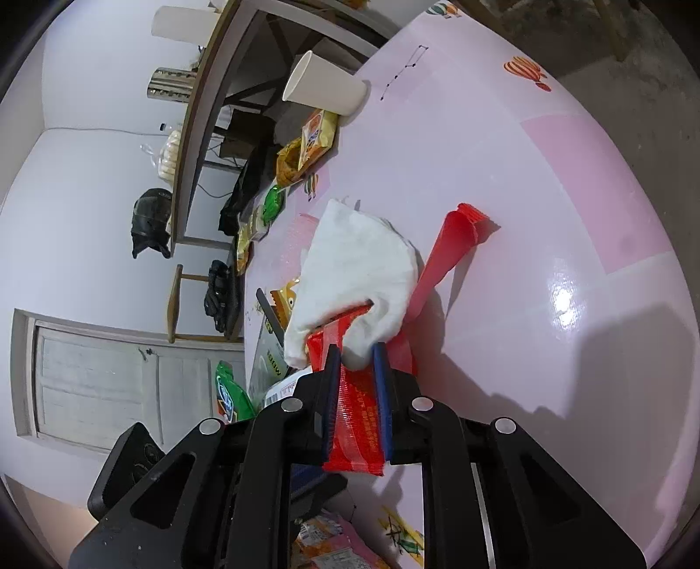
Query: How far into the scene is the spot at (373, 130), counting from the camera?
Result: Roughly 24 cm.
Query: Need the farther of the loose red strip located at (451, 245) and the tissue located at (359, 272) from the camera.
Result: The tissue.
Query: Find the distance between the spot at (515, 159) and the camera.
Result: Roughly 12 cm.
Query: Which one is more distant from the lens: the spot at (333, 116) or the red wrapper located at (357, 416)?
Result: The spot at (333, 116).
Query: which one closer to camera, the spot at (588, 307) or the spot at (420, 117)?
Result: The spot at (588, 307).
